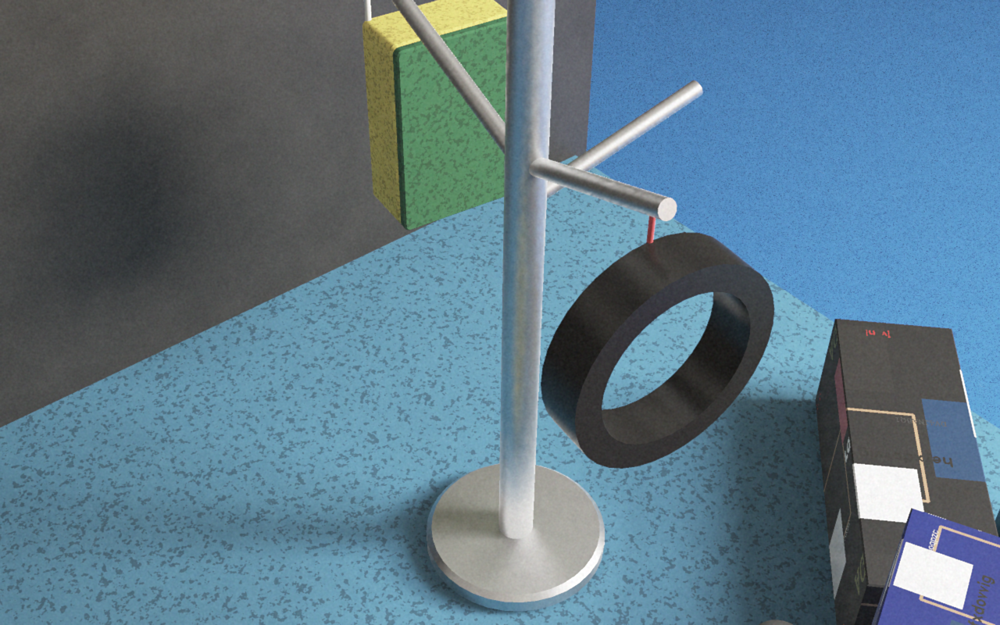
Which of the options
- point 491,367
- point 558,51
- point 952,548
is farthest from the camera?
point 558,51

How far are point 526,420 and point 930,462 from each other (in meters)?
0.222

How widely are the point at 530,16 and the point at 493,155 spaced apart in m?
0.201

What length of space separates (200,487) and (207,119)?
223 mm

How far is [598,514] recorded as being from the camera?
73.0cm

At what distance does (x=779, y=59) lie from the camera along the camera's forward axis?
2.419 meters

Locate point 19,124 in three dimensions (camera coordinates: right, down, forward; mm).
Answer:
(-263, -103, 696)

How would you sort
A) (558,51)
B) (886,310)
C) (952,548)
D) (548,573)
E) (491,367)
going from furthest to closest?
(886,310)
(558,51)
(491,367)
(548,573)
(952,548)

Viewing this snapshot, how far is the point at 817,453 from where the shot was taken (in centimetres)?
78.5

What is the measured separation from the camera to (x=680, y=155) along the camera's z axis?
2.168 meters

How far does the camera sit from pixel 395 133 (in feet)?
2.181

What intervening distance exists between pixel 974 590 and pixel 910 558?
0.091ft

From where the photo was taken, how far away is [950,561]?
0.535 meters

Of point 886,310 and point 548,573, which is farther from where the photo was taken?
point 886,310

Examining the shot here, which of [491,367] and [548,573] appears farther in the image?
[491,367]

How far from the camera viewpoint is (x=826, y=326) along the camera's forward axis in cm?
87.6

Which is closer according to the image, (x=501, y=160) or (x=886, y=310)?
(x=501, y=160)

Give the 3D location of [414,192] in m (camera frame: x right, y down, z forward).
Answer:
(-0.046, -0.065, 0.685)

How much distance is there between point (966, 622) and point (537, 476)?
0.292 meters

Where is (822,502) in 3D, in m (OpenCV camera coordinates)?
(0.192, 0.113, 0.755)

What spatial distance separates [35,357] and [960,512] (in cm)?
54.5

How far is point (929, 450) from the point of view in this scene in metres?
0.691

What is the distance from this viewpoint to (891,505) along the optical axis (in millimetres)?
661
